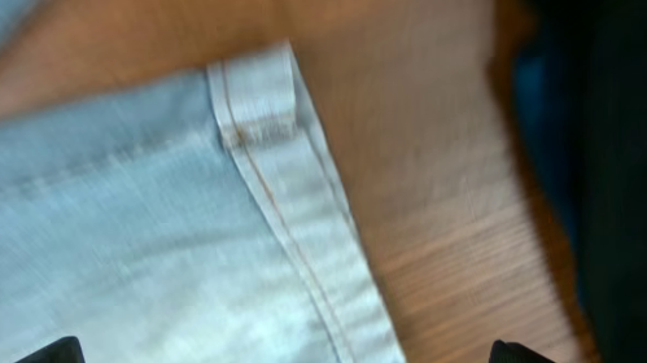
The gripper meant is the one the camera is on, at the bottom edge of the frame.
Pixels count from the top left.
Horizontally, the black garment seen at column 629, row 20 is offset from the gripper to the right.
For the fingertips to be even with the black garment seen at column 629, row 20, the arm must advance 11.2 cm.
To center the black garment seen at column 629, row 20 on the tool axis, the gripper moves 13.3 cm to the right and 7.0 cm up.
